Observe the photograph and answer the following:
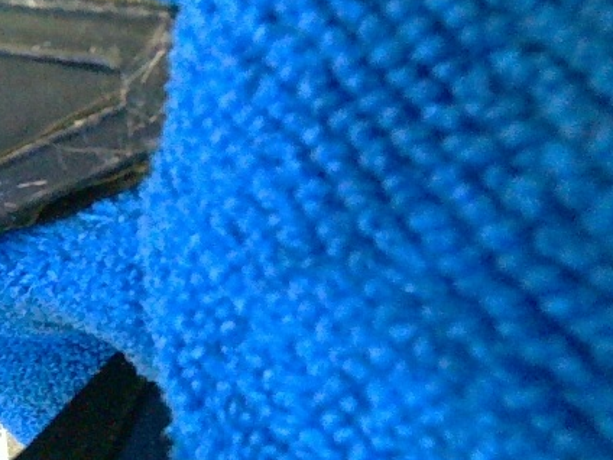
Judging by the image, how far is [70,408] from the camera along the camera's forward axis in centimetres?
7.1

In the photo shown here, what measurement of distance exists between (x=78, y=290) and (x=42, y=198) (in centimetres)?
1.2

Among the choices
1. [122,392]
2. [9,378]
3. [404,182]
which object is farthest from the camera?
[9,378]

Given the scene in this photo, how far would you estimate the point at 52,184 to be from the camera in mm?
60

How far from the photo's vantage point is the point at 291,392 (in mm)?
59

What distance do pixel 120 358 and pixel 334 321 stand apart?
0.039m

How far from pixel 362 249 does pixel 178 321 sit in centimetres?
2.2

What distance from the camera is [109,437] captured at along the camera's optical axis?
6.8 cm

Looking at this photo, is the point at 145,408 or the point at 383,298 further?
the point at 145,408

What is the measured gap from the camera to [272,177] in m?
0.055

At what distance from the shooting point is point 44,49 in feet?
0.182

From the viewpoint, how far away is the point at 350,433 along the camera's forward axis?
0.059m

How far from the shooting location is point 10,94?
5.7cm

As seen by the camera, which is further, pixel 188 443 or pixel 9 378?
pixel 9 378

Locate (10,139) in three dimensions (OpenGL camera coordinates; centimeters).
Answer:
(-3.2, 1.0, -5.8)

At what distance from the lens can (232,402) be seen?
0.062 meters

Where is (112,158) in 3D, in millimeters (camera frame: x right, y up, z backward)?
(-21, 8, -59)

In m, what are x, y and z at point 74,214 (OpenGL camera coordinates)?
(-0.027, 0.002, -0.064)

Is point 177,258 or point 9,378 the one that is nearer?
point 177,258

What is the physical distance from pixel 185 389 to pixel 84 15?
42 millimetres

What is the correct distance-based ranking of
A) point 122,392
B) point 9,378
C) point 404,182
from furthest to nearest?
point 9,378 → point 122,392 → point 404,182

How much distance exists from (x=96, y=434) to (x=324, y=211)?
0.039 metres
